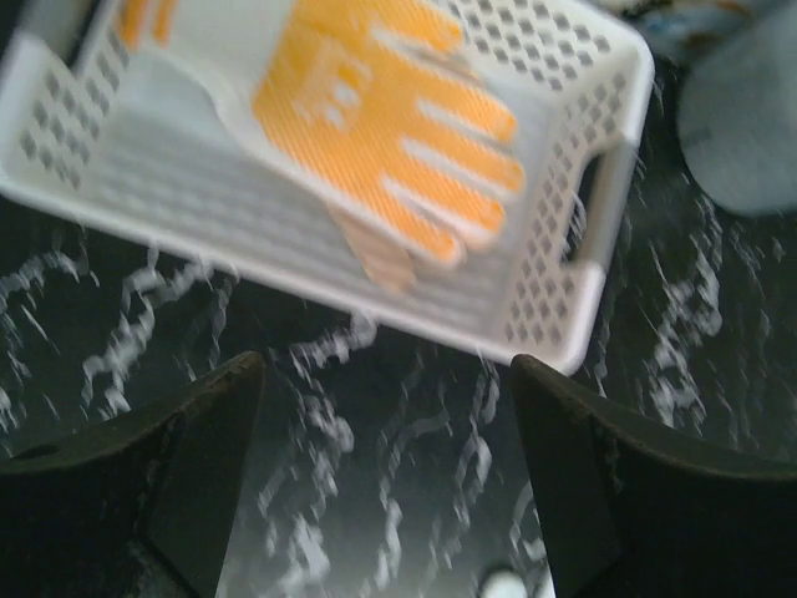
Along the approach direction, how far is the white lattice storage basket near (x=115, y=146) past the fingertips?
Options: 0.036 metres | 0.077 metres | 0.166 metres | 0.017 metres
0.166 metres
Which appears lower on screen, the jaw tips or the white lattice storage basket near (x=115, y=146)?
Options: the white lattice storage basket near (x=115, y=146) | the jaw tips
the jaw tips
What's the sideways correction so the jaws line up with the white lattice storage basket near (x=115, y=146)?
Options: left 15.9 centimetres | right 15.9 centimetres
left 15.9 centimetres
